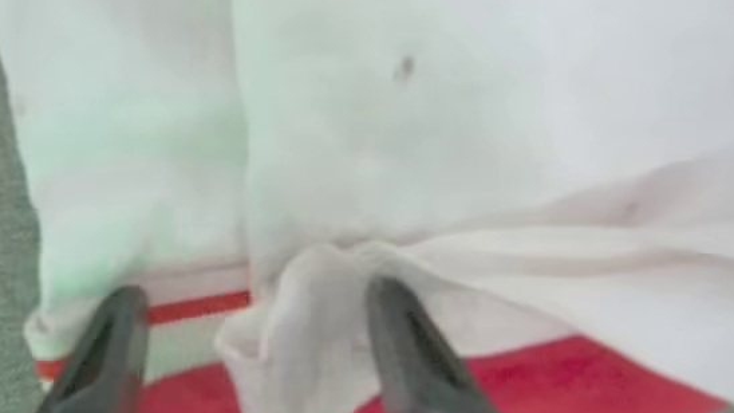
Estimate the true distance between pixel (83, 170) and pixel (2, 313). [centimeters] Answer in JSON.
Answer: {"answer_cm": 3.5}
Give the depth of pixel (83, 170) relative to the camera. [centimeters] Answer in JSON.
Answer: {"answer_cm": 10.0}
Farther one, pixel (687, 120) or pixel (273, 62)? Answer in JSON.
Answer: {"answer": "pixel (687, 120)"}
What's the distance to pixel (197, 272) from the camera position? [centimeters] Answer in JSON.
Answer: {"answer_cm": 10.9}
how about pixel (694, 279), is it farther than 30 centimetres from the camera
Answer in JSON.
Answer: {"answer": false}
